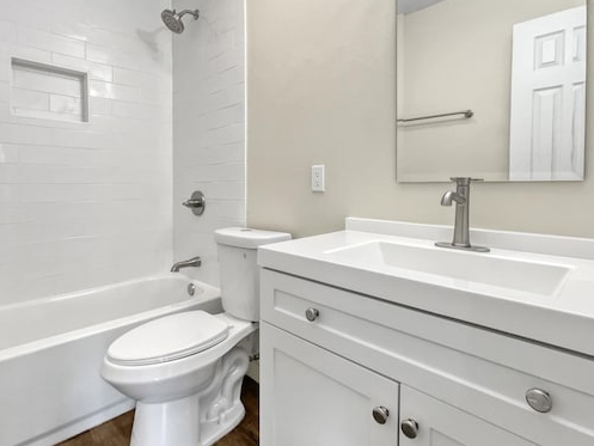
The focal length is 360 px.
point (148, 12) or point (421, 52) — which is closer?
point (421, 52)

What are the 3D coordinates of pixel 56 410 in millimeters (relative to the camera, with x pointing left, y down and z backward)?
(983, 770, -1434)

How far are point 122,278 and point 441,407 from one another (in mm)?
2169

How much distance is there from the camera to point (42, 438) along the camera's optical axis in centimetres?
142

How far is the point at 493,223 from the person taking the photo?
1.10 m

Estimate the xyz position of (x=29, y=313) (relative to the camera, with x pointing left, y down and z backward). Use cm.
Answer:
(145, 49, -192)

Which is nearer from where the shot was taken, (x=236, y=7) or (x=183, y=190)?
(x=236, y=7)

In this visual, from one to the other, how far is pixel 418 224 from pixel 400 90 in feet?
1.55

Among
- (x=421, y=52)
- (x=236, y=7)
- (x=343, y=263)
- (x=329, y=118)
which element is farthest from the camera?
(x=236, y=7)

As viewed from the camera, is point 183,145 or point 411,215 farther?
point 183,145

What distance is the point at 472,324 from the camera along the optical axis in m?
0.62

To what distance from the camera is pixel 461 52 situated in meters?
1.16

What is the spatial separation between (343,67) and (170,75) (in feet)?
4.92

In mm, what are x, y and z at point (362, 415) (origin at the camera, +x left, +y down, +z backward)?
(-150, 439, -802)

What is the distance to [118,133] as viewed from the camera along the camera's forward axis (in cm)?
227

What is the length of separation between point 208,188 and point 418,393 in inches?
69.9

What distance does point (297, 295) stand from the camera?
939mm

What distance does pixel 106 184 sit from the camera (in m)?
2.24

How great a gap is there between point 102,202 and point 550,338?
2.33 m

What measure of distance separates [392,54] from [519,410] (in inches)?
45.9

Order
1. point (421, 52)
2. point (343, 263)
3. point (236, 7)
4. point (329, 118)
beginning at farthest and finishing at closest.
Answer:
point (236, 7) → point (329, 118) → point (421, 52) → point (343, 263)

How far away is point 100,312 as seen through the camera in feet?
7.13

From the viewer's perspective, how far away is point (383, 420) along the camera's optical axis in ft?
2.44
